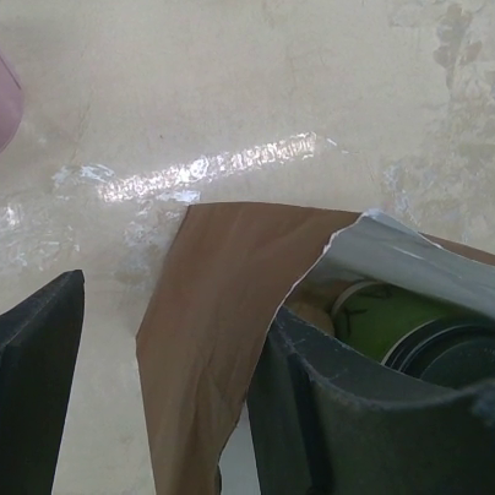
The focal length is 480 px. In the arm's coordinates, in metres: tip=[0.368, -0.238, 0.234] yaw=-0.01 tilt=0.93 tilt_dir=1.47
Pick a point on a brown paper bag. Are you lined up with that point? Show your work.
Brown paper bag: pixel (215, 332)
Where the gripper would land if lowered straight down: (136, 260)
Offset right in the image: about 0.019 m
Offset up in the image: about -0.017 m
Image right, in the arm's axes = (cos(yaw), sin(yaw)) = (cos(-0.01), sin(-0.01)) = (1.000, -0.010)
Image up, in the arm's axes = (-sin(yaw), cos(yaw)) = (0.010, 1.000)
Move = offset right * image right + offset up * image up = 0.019 * (1.000, -0.010) + (-0.017) * (0.010, 1.000) = (0.019, -0.017) m
Target = tip + move = (0.368, -0.238) + (0.019, -0.017) = (0.387, -0.255) m
Distance to move = sqrt(0.019^2 + (-0.017)^2) = 0.025 m
Lined up (within 0.02 m)? 0.025 >= 0.02, so no
